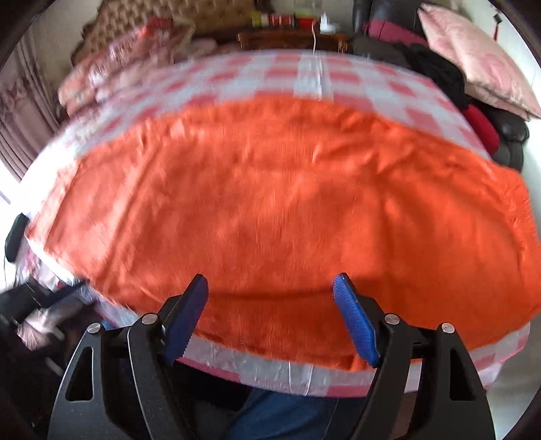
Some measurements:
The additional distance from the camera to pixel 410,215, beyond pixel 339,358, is 2.4 centimeters.
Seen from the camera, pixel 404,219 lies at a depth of 12.9 centimeters.
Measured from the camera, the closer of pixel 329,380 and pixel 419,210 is pixel 329,380.
